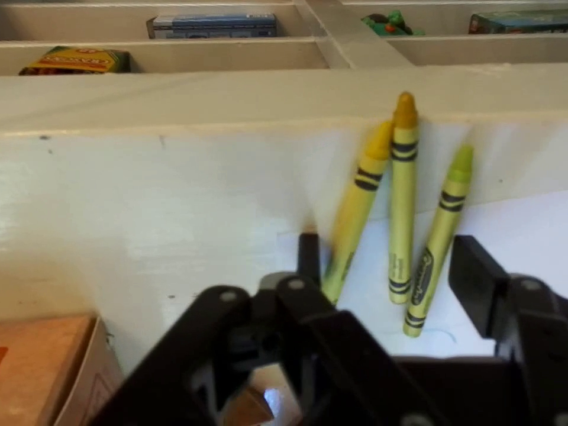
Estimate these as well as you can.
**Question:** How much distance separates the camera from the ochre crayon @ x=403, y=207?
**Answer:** roughly 6.0 inches

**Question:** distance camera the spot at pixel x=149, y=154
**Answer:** roughly 5.6 inches

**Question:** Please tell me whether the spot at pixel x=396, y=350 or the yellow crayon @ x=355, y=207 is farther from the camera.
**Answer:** the spot at pixel x=396, y=350

